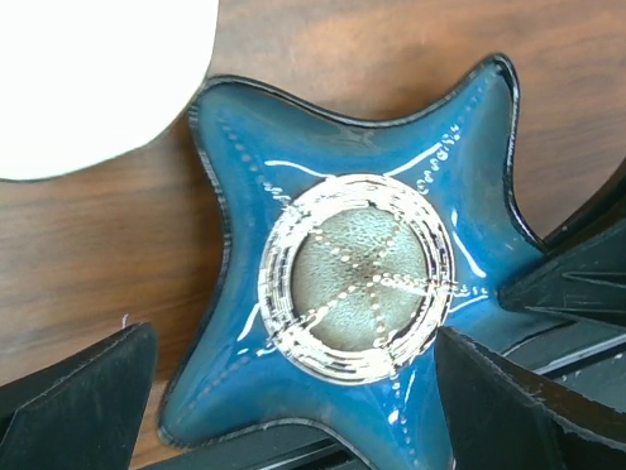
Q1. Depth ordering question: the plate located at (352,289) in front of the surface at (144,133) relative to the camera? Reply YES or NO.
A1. NO.

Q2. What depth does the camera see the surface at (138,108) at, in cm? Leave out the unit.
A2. 10.5

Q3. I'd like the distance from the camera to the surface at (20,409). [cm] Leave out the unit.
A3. 8.2

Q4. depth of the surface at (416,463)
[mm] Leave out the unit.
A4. 235

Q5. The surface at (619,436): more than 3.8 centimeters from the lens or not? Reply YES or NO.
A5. YES.

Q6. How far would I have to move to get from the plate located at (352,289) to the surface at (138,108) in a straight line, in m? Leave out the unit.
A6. 0.146

